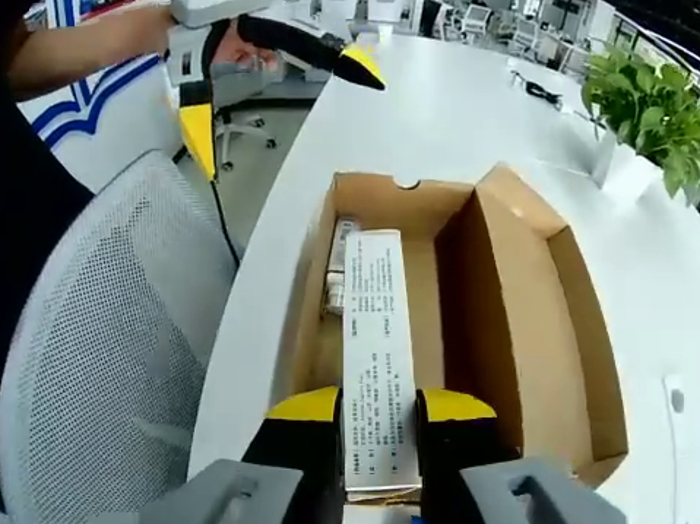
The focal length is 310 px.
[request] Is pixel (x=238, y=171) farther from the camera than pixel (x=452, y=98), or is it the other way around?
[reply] pixel (x=238, y=171)
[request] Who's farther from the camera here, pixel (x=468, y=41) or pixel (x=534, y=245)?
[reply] pixel (x=468, y=41)
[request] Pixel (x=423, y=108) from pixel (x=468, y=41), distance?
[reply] 521.1 cm
